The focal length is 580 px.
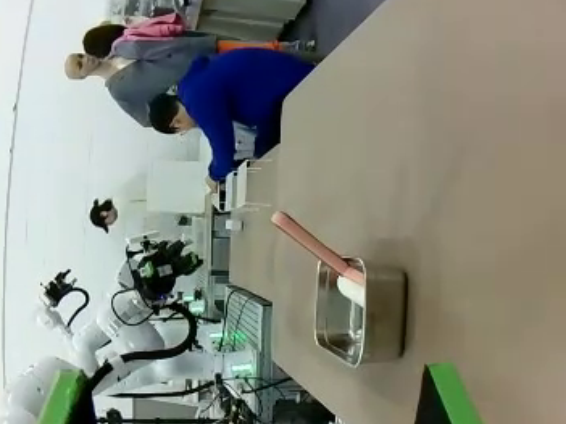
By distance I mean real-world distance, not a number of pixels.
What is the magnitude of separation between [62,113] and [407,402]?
4122 mm

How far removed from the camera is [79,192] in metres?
4.263

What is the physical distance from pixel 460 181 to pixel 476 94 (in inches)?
3.49

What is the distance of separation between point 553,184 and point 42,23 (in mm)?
4482

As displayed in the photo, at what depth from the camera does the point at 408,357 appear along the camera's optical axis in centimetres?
64.6

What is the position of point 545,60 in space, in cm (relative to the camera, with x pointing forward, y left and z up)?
(44.2, -21.8, 12.6)

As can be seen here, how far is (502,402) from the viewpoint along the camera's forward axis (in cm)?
46.1

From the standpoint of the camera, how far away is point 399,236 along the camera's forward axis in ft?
2.305

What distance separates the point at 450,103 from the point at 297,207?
58.4cm

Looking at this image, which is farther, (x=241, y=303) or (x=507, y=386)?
(x=241, y=303)

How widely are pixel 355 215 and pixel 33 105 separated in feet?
12.895

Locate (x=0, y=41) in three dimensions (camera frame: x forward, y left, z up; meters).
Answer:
(4.038, 2.166, 1.338)

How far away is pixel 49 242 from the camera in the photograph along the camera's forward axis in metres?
4.209

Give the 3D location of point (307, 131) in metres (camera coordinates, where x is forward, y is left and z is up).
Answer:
(1.125, -0.047, 0.156)

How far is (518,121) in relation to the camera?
478mm

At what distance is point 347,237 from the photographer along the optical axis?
0.873m

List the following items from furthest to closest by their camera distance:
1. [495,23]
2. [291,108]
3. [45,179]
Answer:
1. [45,179]
2. [291,108]
3. [495,23]

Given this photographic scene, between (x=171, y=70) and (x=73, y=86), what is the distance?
53.60 inches

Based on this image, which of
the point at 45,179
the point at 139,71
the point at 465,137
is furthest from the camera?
the point at 45,179

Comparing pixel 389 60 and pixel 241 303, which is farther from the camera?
pixel 241 303

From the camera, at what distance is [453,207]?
580mm

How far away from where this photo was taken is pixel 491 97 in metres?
0.522

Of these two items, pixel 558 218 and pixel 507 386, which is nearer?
pixel 558 218
